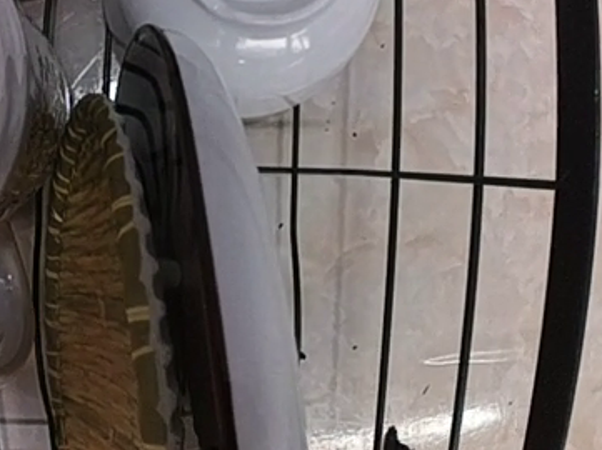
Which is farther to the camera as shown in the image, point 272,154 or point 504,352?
point 504,352

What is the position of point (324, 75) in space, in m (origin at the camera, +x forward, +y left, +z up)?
(0.210, -0.009, 0.054)

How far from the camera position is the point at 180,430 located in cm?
8.2

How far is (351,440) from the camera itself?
297 millimetres

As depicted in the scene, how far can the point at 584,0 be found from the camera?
12.7 centimetres

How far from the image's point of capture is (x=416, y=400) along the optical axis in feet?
1.00

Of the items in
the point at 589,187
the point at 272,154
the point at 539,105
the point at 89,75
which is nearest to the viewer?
the point at 589,187

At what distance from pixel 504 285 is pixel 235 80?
0.650 ft

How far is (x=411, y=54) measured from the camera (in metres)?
0.28

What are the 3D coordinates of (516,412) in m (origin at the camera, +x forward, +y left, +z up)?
(0.330, -0.129, -0.115)

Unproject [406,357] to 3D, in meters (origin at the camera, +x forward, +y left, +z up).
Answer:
(0.300, -0.054, -0.069)

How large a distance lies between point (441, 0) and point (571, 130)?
0.17 meters

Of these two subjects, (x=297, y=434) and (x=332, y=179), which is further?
(x=332, y=179)

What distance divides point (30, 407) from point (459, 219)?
23.0 cm

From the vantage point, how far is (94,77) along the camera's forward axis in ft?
0.77

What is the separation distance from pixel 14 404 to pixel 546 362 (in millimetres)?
224

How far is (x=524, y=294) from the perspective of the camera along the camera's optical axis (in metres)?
0.32

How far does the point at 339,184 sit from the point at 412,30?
0.09m

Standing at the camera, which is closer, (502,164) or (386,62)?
(386,62)

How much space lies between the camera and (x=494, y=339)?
0.32 m

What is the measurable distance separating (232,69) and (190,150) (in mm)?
115

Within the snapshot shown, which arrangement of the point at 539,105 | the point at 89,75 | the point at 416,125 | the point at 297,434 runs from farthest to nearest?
the point at 539,105 → the point at 416,125 → the point at 89,75 → the point at 297,434

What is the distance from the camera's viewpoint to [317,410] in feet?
0.95
